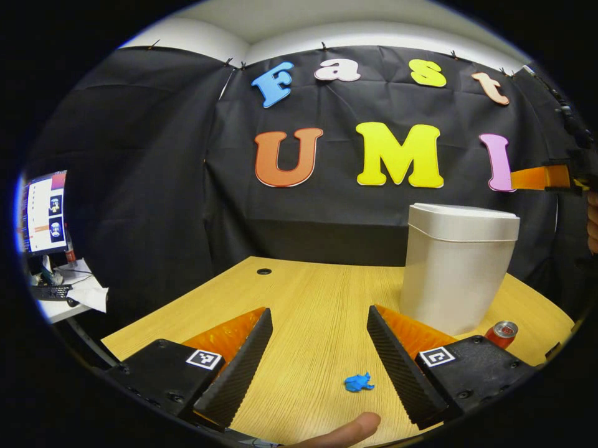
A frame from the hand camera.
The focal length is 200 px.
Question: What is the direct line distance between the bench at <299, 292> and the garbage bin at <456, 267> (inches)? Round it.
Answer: Approximately 15 in.

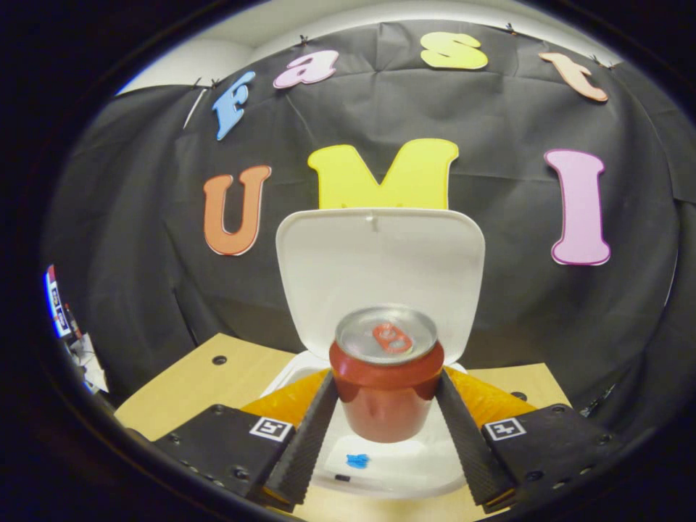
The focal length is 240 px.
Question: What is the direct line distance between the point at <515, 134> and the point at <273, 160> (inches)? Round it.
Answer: Approximately 24 in.

